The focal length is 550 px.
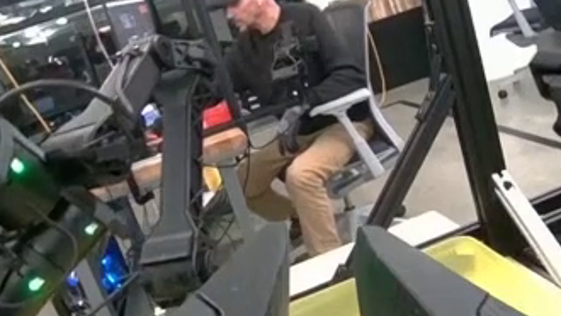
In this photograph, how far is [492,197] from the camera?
2.134 ft

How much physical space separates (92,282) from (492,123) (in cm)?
155.4

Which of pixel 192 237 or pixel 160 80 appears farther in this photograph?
pixel 160 80

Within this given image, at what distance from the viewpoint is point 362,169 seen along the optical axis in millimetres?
1931

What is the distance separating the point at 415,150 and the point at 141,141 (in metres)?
0.306

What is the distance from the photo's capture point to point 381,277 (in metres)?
0.087

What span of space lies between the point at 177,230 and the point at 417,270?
54.7 cm

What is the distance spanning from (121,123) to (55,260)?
146mm

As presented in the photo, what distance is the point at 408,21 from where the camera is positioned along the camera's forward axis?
4.249 metres

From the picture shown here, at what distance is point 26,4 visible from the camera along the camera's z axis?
405.6cm

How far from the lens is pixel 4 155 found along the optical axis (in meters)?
0.407

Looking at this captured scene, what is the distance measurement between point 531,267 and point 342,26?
1.448 metres

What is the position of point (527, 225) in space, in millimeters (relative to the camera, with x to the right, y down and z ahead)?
(274, 74, 611)

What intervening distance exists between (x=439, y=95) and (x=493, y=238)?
186 millimetres

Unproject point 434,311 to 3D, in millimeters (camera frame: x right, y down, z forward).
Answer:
(19, 19, 69)

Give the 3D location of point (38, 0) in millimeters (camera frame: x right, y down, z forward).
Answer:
(-1803, -1171, 4059)

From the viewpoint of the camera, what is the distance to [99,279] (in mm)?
1883

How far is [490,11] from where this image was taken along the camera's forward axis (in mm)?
3870

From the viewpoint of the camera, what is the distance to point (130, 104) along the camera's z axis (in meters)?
0.560
